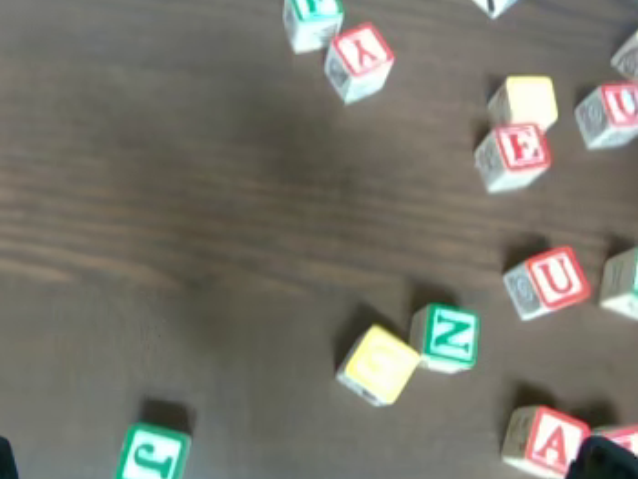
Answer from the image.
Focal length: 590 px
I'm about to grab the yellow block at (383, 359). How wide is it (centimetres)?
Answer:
I'd put it at 3.1 centimetres.
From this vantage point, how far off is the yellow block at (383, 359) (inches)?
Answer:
I'd estimate 12.2 inches.
